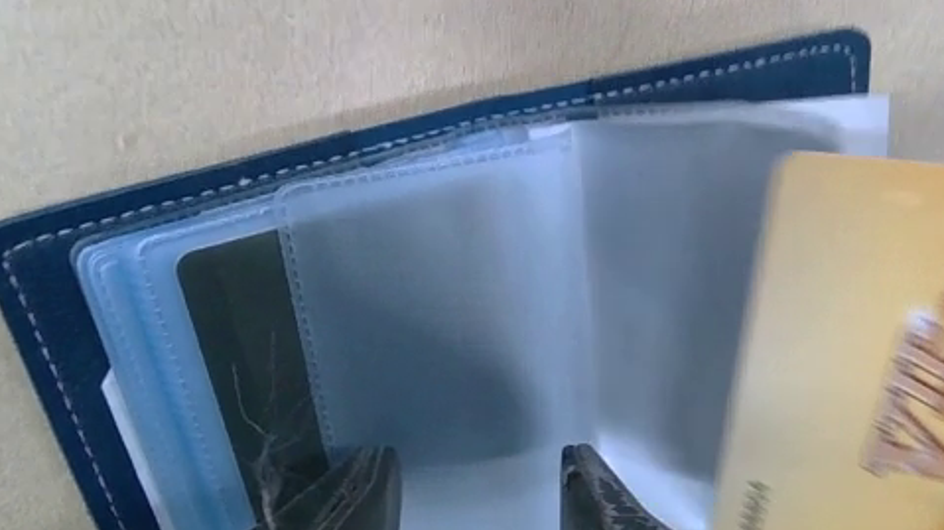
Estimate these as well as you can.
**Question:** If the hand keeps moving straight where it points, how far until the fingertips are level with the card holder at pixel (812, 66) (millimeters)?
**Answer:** 78 millimeters

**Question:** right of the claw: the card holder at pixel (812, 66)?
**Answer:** yes

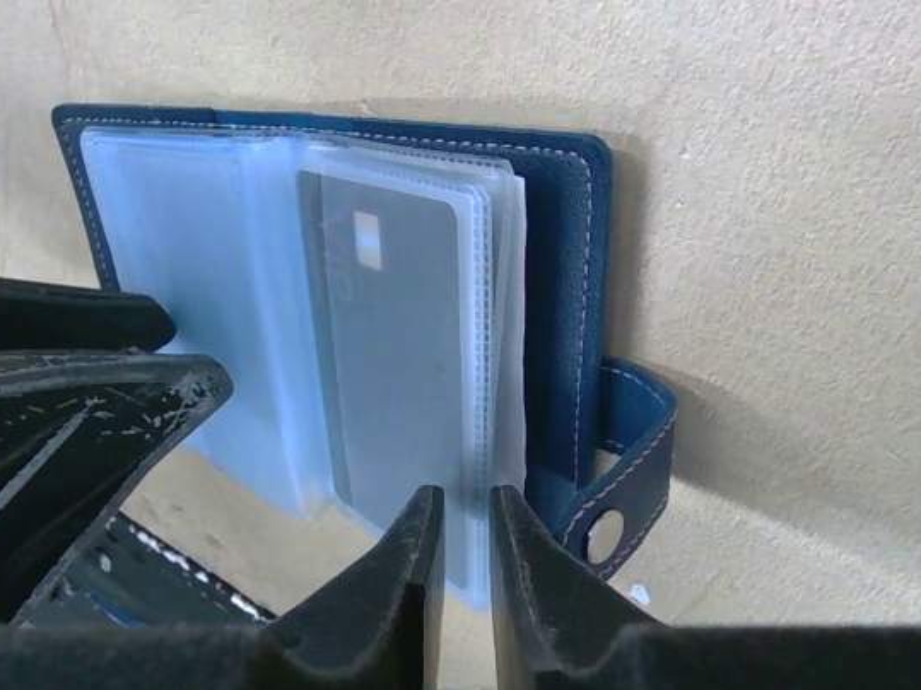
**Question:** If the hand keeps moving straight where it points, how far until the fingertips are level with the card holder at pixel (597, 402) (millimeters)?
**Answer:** 16 millimeters

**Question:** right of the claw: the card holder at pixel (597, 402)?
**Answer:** yes

